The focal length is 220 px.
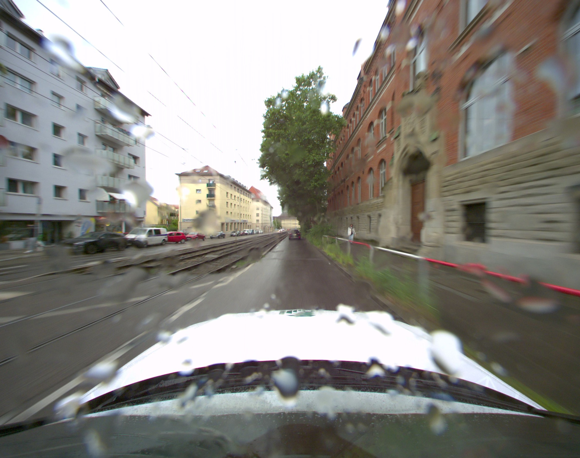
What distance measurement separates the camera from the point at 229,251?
1653 cm

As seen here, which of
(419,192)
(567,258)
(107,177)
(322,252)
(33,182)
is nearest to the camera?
(567,258)

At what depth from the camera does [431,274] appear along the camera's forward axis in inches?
253

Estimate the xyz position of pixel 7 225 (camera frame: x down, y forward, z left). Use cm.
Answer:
(-15, 1714, 2261)

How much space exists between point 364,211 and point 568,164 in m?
17.1

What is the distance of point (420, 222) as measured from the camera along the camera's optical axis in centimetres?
1089

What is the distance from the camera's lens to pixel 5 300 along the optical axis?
4959mm

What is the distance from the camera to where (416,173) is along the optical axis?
1124cm

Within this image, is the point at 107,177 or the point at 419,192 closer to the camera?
the point at 419,192

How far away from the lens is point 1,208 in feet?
51.5

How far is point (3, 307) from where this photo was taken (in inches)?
174

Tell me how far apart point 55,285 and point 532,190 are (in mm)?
12715

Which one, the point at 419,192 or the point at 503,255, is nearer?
the point at 503,255

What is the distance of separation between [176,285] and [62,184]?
2289cm

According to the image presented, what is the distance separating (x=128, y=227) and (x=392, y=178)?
110 feet

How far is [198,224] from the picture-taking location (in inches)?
2235

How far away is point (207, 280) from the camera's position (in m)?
6.60

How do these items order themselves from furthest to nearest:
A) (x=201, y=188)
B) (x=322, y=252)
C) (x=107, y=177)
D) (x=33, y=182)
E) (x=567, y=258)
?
1. (x=201, y=188)
2. (x=107, y=177)
3. (x=33, y=182)
4. (x=322, y=252)
5. (x=567, y=258)

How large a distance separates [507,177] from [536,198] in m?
0.94

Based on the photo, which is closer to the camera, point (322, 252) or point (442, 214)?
point (442, 214)

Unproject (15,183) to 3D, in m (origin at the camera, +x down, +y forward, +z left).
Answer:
(-3.38, 16.84, 21.64)

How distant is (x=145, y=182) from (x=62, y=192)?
10.6 meters

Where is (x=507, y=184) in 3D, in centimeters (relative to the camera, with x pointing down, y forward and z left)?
(-111, 570, -561)
